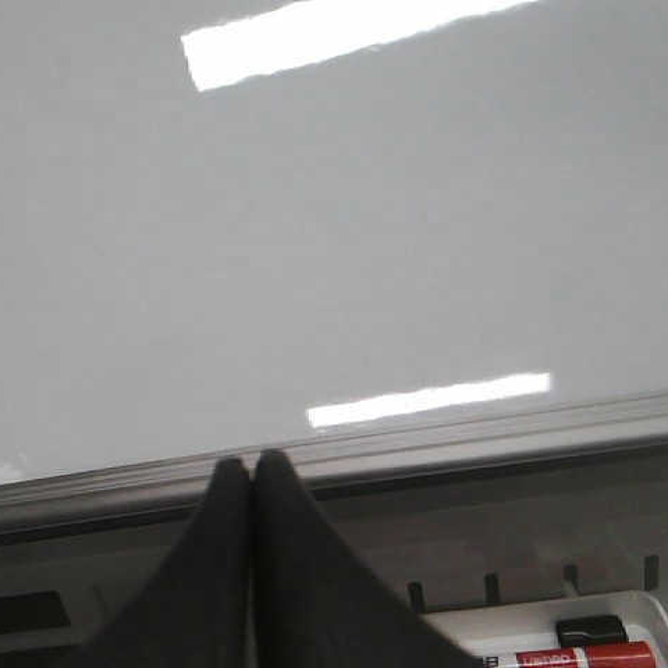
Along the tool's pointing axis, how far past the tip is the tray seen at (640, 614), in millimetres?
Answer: 185 millimetres
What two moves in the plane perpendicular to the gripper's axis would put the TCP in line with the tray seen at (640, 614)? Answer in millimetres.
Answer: right by 208 millimetres / down by 204 millimetres
